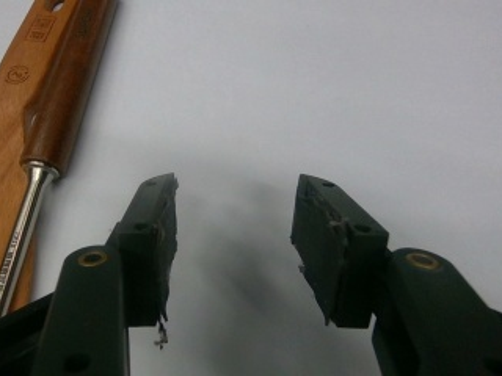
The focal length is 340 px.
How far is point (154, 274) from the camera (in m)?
0.073
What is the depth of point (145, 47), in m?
0.178
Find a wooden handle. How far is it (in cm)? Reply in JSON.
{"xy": [50, 132], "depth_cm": 13.6}
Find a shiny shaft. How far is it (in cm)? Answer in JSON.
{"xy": [41, 174], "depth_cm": 13.1}
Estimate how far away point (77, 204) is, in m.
0.139
